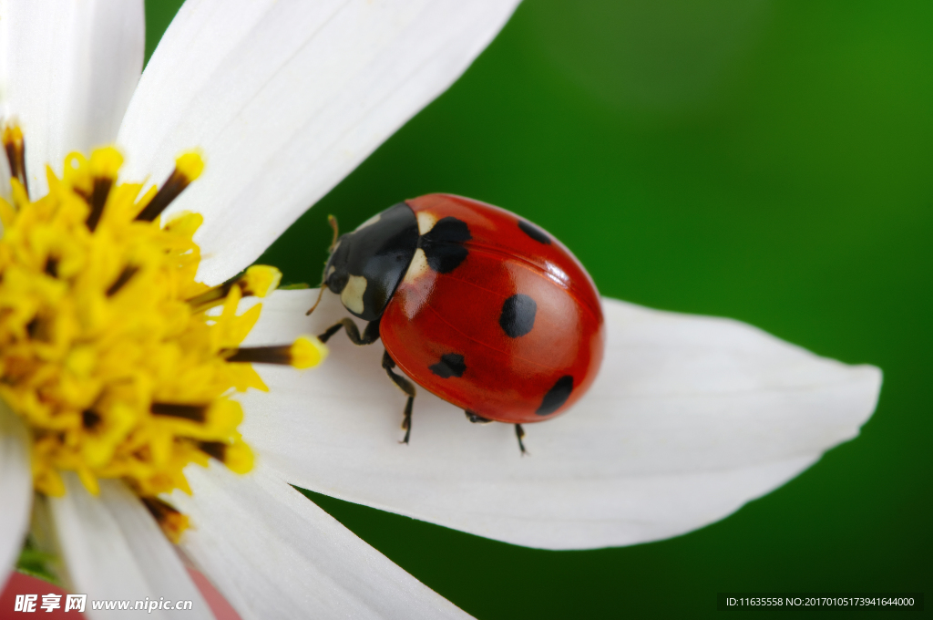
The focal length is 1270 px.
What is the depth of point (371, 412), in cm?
3.3
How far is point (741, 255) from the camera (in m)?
0.042
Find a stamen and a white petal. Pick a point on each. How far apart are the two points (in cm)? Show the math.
Stamen: pixel (283, 353), depth ~ 3.0 cm
White petal: pixel (587, 459), depth ~ 3.3 cm
Difference across the image ~ 0.8 cm
Depth difference = 3.3 - 3.0 = 0.3 cm
Total distance = sqrt(difference across the image**2 + depth difference**2) = sqrt(0.8**2 + 0.3**2) = 0.9 cm
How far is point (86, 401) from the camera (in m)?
0.026
